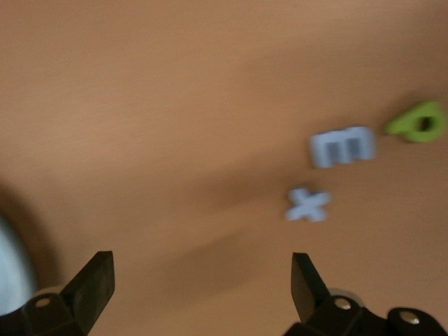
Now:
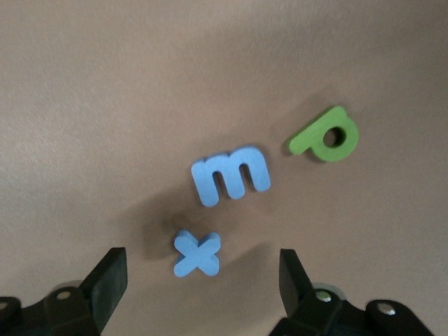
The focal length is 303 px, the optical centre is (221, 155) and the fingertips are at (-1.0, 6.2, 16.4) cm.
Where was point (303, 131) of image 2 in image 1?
[397, 118]
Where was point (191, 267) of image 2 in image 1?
[300, 214]
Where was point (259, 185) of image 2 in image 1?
[364, 154]
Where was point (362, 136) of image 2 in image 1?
out of view
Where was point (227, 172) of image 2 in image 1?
[340, 143]
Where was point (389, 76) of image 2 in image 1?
out of view
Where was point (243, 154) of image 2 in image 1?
[352, 132]
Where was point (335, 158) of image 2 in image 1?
[424, 140]
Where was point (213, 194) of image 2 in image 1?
[325, 159]
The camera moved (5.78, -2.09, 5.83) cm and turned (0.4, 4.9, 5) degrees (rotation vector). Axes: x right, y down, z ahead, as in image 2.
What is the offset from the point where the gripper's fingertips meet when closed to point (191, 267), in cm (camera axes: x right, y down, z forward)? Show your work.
Same point in image 1: (300, 214)
Lens distortion: small
Without the rotation = (300, 214) rotated by (-0.4, -4.9, -5) degrees = (278, 209)
Parallax in x = 278 - 191 = 87 px
Pixels from centre = 278 - 221 = 57 px
Depth = (focal length * move right - pixels from centre * move ahead) / parallax = (303 * 5.78 - 57 * 5.83) / 87 = (1751.34 - 332.31) / 87 = 1419.03 / 87 = 16.3 cm
Right of the camera = (x - centre x) * depth / focal length = (191 - 221) * 16.3 / 303 = -1.6 cm
Down from the camera = (y - centre y) * depth / focal length = (267 - 155) * 16.3 / 303 = 6.0 cm
Offset = (right, down, depth) - fingertips = (-1.6, 6.0, 16.3) - (-1.0, 6.2, 16.4) = (-0.6, -0.2, -0.1) cm
Would closing now pinch that exact spot? yes
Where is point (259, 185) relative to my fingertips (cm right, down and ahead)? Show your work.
Same point in image 1: (364, 154)
Lens distortion: small
Without the rotation = (364, 154) rotated by (-0.4, -4.9, -5) degrees = (333, 145)
Parallax in x = 333 - 259 = 74 px
Pixels from centre = 333 - 221 = 112 px
Depth = (focal length * move right - pixels from centre * move ahead) / parallax = (303 * 5.78 - 112 * 5.83) / 74 = (1751.34 - 652.96) / 74 = 1098.38 / 74 = 14.8 cm
Right of the camera = (x - centre x) * depth / focal length = (259 - 221) * 14.8 / 303 = 1.9 cm
Down from the camera = (y - centre y) * depth / focal length = (185 - 155) * 14.8 / 303 = 1.5 cm
Offset = (right, down, depth) - fingertips = (1.9, 1.5, 14.8) - (-1.0, 6.2, 16.4) = (2.9, -4.7, -1.6) cm
Would closing now pinch that exact spot? no
